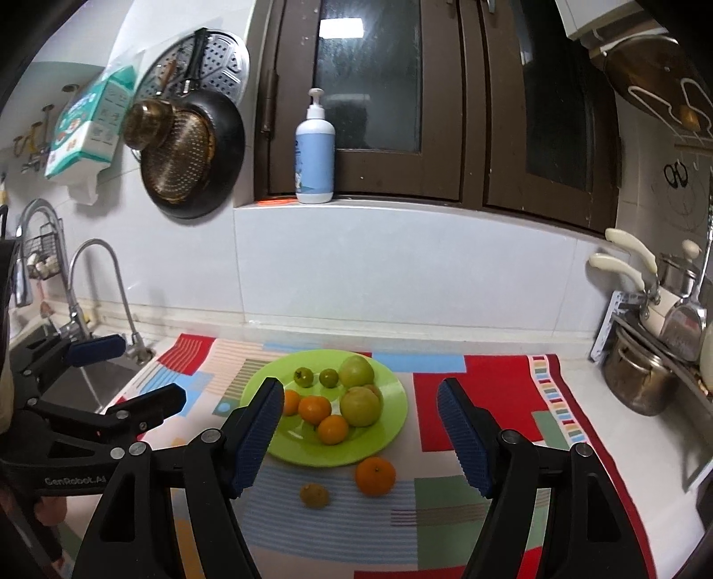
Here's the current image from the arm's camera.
Compute the depth of the spot at (525, 158) in camera coordinates. (Unit: metres)
0.375m, roughly.

For this image, determine the depth of the spot at (331, 446). (Unit: metres)
That's 0.277m.

What's the camera's distance to the spot at (527, 339)? (Unit: metres)
That's 0.436m.

